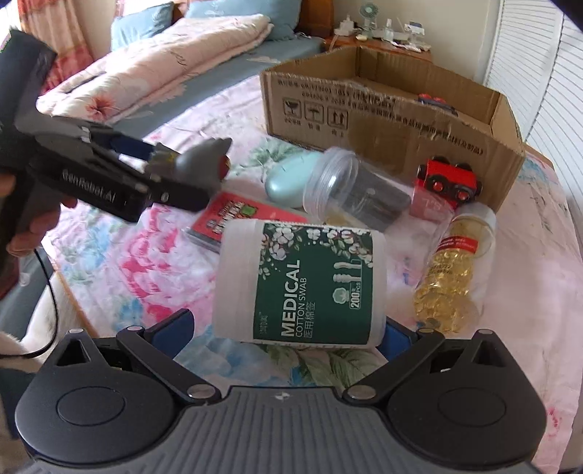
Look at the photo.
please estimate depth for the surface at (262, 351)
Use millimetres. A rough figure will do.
150
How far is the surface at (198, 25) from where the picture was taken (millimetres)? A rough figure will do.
870
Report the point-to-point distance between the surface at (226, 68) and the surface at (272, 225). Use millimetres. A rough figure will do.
844
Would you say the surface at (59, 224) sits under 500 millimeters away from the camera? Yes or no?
yes
